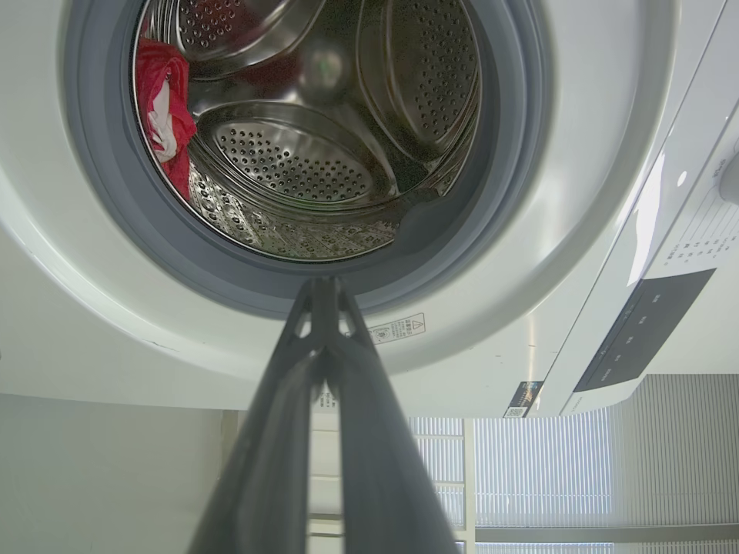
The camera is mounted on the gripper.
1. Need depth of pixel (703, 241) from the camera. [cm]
Somewhere near 32.9 cm.
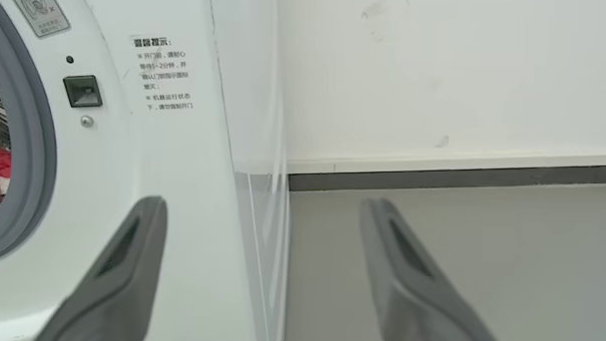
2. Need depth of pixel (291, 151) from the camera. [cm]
Somewhere near 100.6 cm.
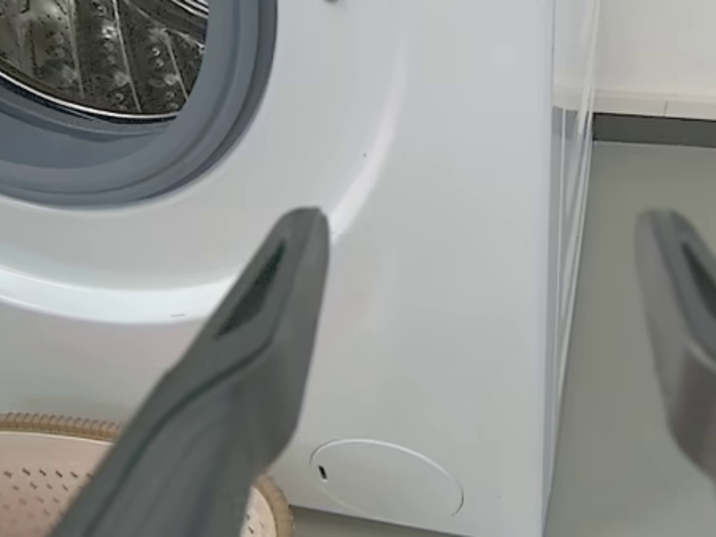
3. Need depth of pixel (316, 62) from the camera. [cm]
Somewhere near 37.4 cm.
